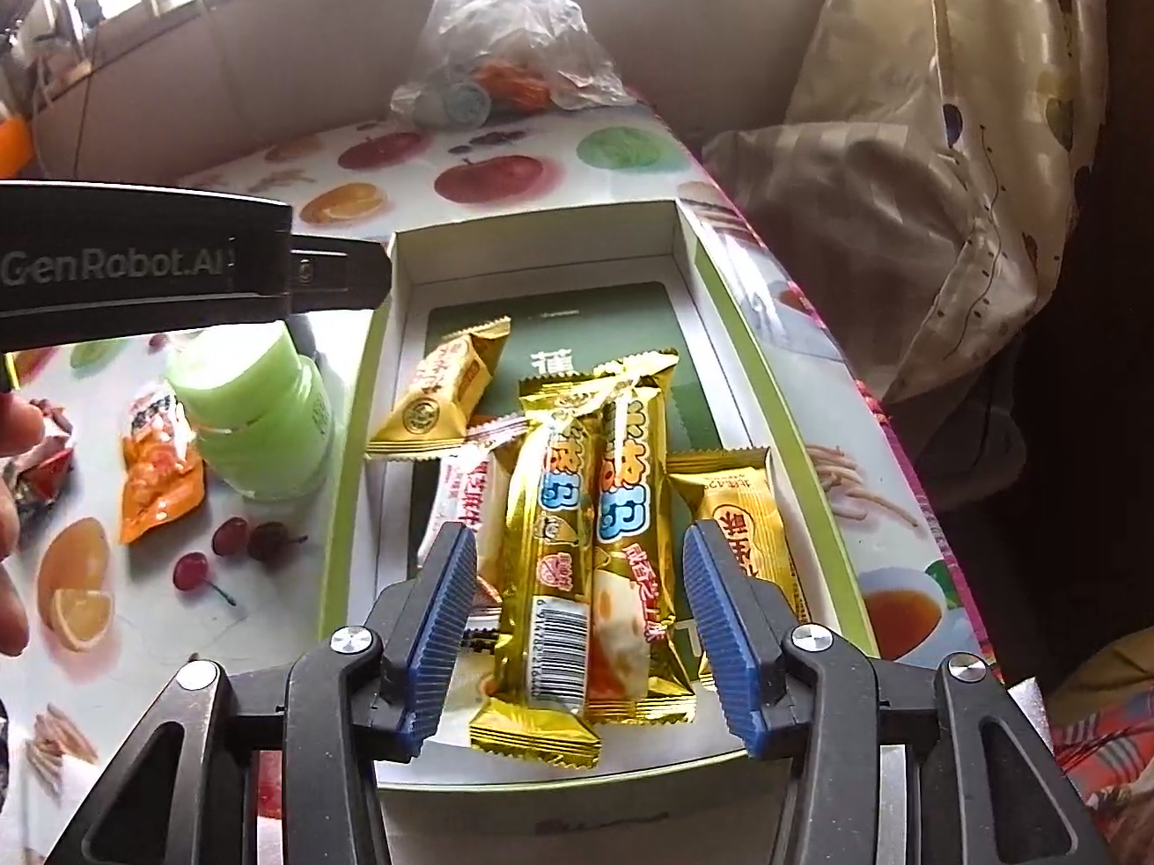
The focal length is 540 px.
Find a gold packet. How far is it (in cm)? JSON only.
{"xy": [428, 420], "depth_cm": 18.8}
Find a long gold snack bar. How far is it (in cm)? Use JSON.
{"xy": [531, 718], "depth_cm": 12.1}
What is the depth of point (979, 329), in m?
0.42
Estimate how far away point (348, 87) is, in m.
0.52
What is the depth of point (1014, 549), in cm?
57.3
